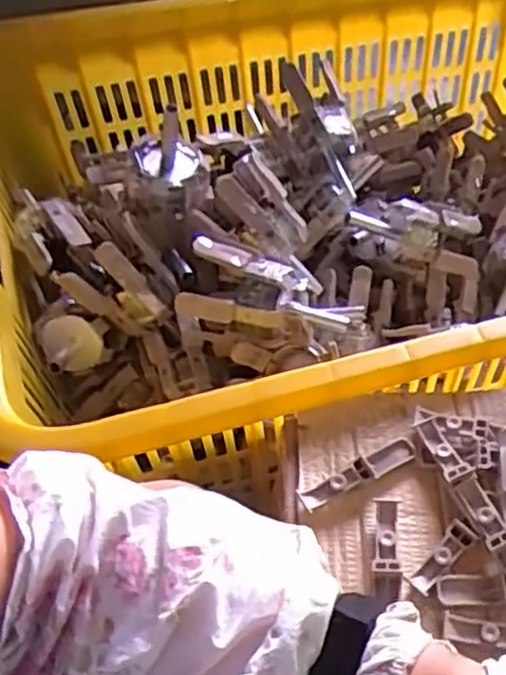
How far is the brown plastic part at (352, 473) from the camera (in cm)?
51.4
